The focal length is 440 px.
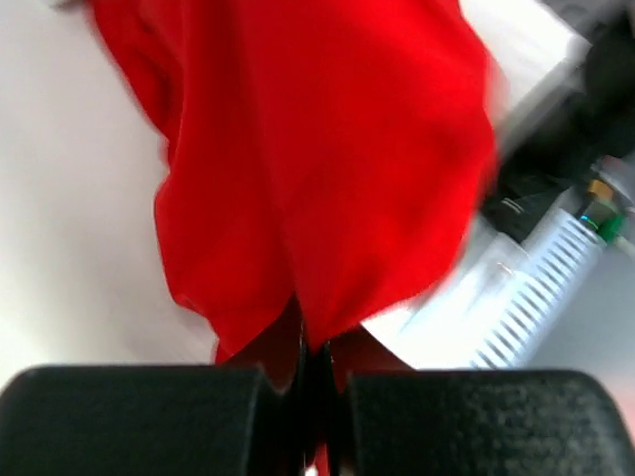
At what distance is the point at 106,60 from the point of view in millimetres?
362

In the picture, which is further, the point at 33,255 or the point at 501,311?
the point at 501,311

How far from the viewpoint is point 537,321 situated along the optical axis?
1.168ft

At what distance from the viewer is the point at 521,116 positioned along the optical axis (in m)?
0.445

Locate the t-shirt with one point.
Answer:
(318, 135)

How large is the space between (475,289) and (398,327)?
78mm

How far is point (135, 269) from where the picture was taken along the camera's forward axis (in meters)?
0.303

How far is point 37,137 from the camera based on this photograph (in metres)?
0.324

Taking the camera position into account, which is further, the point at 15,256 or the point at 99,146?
the point at 99,146

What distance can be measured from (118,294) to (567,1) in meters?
0.648

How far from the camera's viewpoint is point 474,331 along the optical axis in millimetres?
340

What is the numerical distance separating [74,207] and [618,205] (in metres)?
0.485

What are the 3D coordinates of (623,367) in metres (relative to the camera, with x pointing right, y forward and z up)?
(0.255, 0.357, -0.108)

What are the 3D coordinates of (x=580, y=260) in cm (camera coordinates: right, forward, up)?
(23.9, 38.9, -2.0)

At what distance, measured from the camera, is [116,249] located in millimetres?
305

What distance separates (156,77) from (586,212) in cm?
40.6

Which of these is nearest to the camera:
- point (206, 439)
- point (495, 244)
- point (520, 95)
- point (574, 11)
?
point (206, 439)

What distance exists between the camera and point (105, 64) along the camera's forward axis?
361 millimetres
